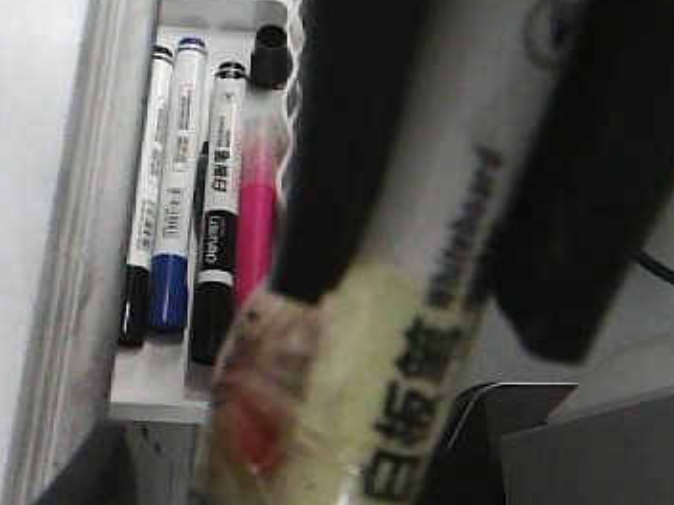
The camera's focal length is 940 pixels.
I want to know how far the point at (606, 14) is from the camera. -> 7.7 centimetres
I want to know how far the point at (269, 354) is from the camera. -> 9.5 centimetres
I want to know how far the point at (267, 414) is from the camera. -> 9.5 centimetres
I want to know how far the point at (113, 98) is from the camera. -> 23.5 centimetres
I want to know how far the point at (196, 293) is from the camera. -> 38.7 centimetres
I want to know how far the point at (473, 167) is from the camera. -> 8.1 centimetres
